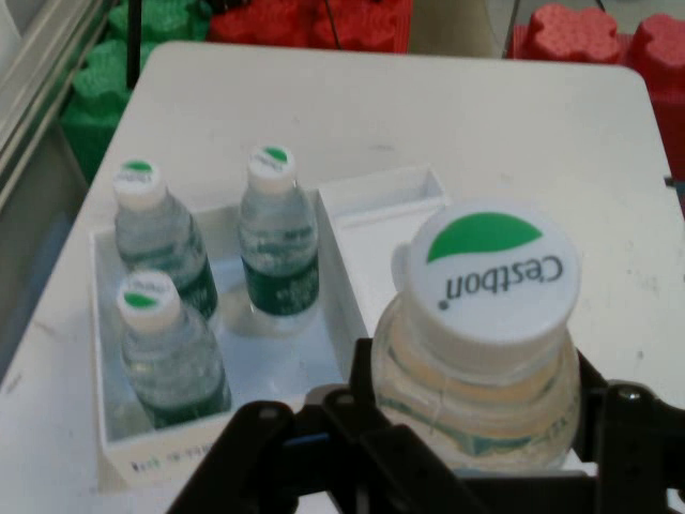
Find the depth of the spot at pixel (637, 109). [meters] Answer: 0.740 m
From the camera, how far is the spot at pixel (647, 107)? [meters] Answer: 0.741 m
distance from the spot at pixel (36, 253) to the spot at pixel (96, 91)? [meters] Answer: 0.277 m
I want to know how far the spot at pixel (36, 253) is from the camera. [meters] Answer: 0.972 m
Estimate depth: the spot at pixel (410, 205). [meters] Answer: 0.546 m
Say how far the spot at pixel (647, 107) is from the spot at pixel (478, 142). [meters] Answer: 0.204 m
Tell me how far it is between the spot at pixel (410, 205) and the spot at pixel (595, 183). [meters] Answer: 0.239 m
